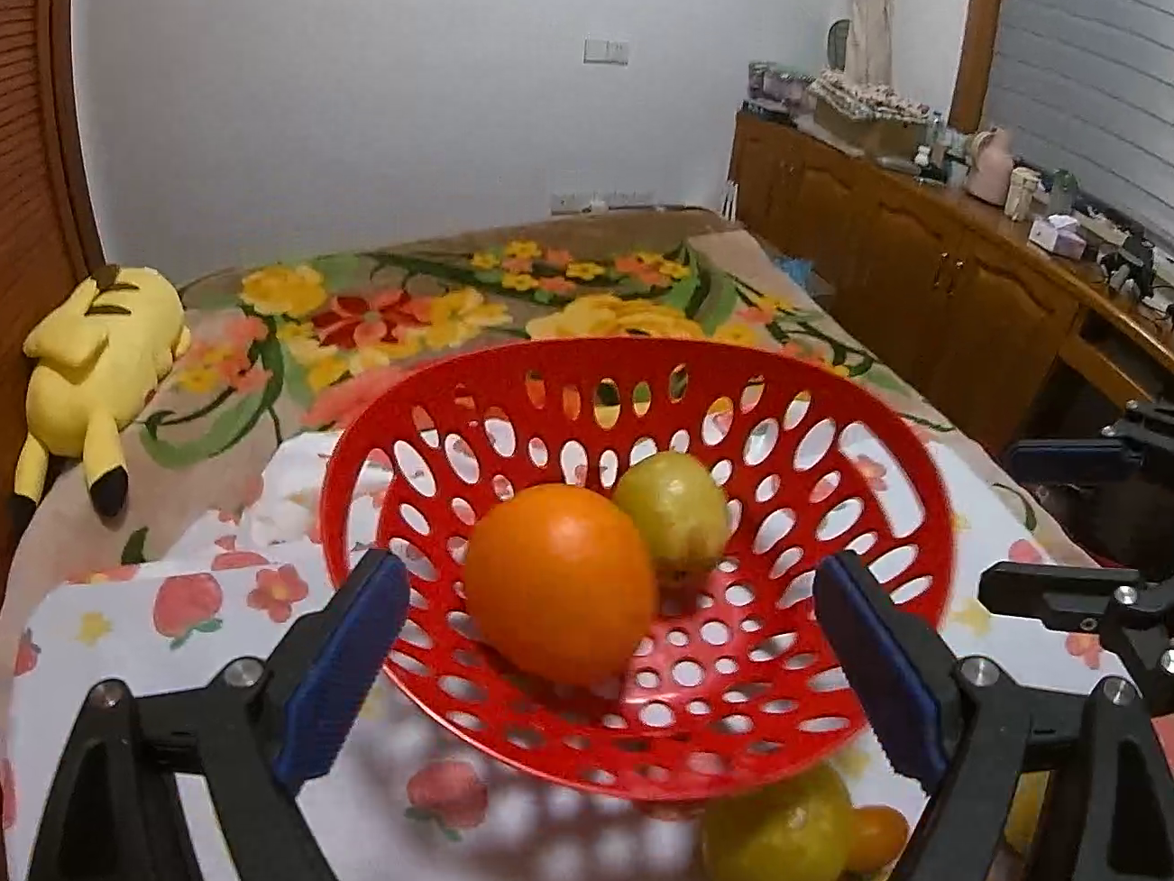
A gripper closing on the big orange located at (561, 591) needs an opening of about 7.6 cm.
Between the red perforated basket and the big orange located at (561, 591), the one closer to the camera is the big orange.
